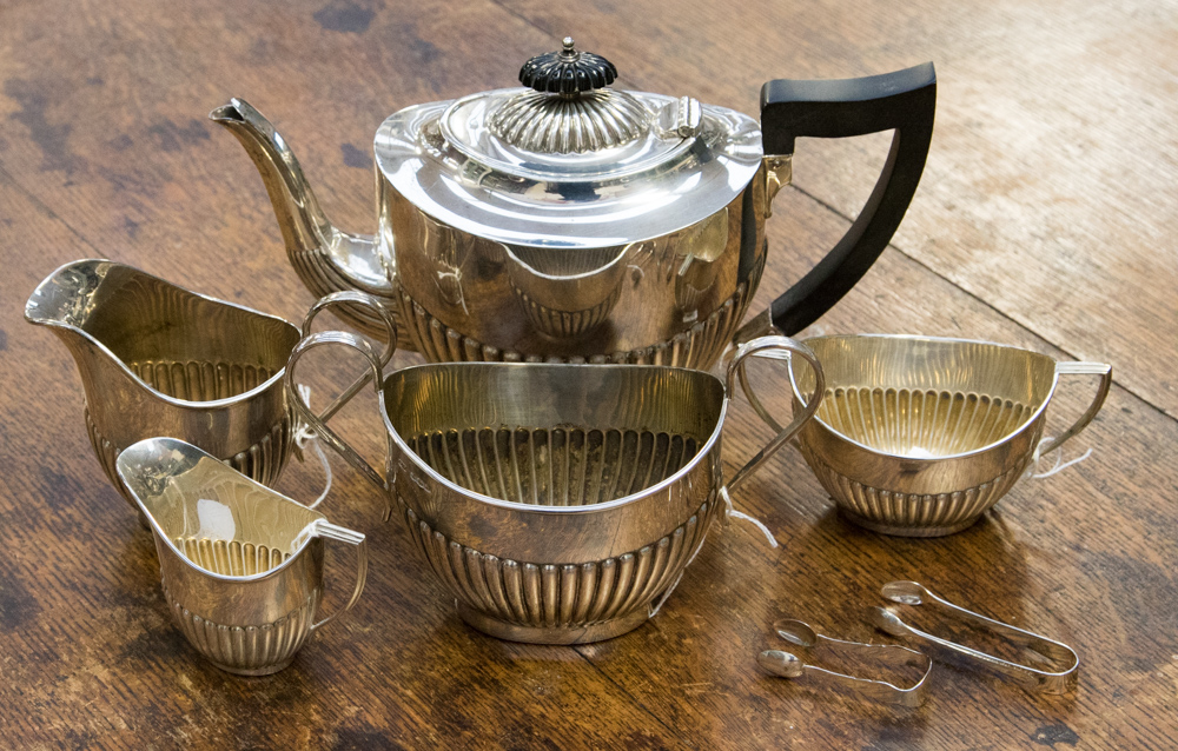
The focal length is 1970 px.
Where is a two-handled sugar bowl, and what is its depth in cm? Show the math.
Position in the image: (555, 483)
Edges: (319, 436), (776, 450)
Apparent span = √((776 - 319)² + (450 - 436)²) = 457 px
Actual span ≈ 15.4 cm
Depth = focal length × actual span / apparent span = 1970 × 15.4 / 457 = 66.4 cm
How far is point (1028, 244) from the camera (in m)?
0.863
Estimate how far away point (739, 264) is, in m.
0.695
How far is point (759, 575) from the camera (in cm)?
69.5
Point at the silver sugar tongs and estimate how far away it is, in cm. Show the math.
Position in the image: (1008, 631)
Edges: (881, 591), (1074, 676)
Apparent span = √((1074 - 881)² + (676 - 591)²) = 211 px
Actual span ≈ 7.1 cm
Depth = focal length × actual span / apparent span = 1970 × 7.1 / 211 = 66.3 cm
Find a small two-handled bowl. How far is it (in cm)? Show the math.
Position in the image: (926, 426)
Edges: (771, 423), (1103, 401)
Apparent span = √((1103 - 771)² + (423 - 401)²) = 333 px
Actual span ≈ 12.3 cm
Depth = focal length × actual span / apparent span = 1970 × 12.3 / 333 = 72.8 cm
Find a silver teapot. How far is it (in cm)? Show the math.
Position in the image: (593, 210)
Edges: (286, 239), (917, 180)
Apparent span = √((917 - 286)² + (239 - 180)²) = 634 px
Actual span ≈ 21.8 cm
Depth = focal length × actual span / apparent span = 1970 × 21.8 / 634 = 67.7 cm
